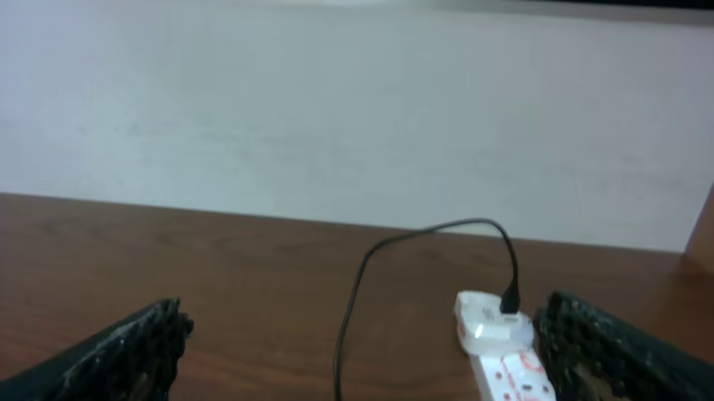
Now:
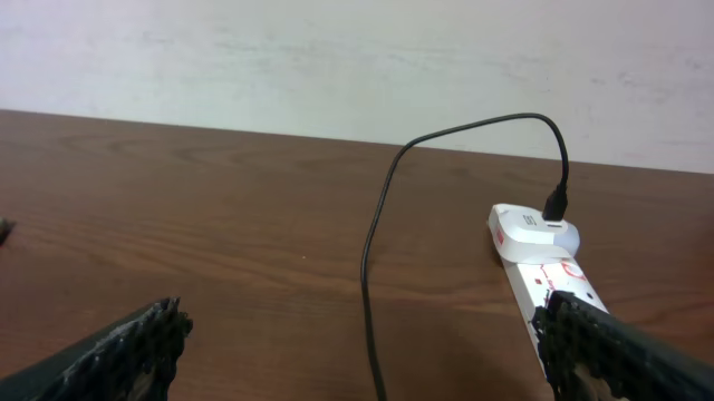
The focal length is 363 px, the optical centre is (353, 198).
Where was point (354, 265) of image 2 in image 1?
[327, 360]
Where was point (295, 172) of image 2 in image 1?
[273, 258]
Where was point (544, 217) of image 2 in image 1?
[502, 310]
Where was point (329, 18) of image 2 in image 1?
[307, 115]
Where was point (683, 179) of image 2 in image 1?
[632, 257]
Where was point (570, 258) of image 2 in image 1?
[528, 349]
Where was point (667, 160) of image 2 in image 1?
[618, 238]
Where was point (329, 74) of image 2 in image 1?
[307, 162]
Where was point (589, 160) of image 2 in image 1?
[549, 238]
